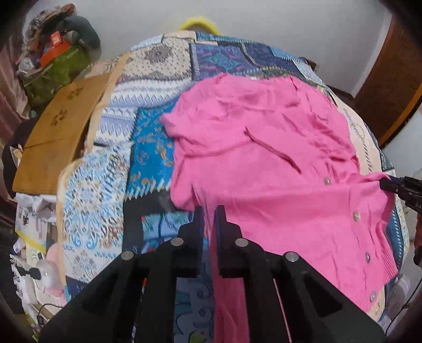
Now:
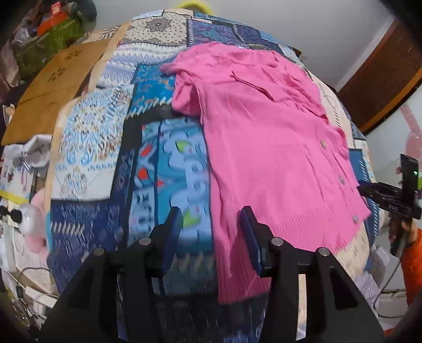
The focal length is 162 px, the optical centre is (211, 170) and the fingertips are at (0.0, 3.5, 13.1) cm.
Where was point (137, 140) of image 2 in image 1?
[138, 234]
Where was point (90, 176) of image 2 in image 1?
[98, 263]
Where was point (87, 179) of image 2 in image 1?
[95, 265]
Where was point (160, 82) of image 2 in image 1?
[157, 151]
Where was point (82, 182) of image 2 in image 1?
[91, 267]
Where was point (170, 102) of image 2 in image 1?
[170, 188]
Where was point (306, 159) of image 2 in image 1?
[331, 259]
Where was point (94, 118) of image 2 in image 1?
[91, 196]
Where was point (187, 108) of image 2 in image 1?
[189, 205]
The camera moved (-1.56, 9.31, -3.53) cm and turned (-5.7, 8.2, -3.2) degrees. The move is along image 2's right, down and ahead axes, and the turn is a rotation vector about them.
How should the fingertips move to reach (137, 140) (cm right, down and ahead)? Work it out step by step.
Same point in image 1: (138, 234)
Lens distortion: too large to triangulate
Depth ≈ 19.2 cm
Right of the camera ≈ -9.7 cm
Down from the camera ≈ -3.9 cm
Offset = (right, down, depth) - fingertips = (-9.7, -3.9, 19.2) - (0.0, 3.5, 13.1) = (-9.7, -7.4, 6.1) cm
Would closing now pinch that exact spot? no
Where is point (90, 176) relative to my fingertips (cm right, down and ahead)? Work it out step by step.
Same point in image 1: (98, 263)
Lens distortion: too large to triangulate
Depth ≈ 17.3 cm
Right of the camera ≈ -16.4 cm
Down from the camera ≈ 0.9 cm
Offset = (right, down, depth) - fingertips = (-16.4, 0.9, 17.3) - (0.0, 3.5, 13.1) = (-16.4, -2.6, 4.2) cm
Would closing now pinch that exact spot? no
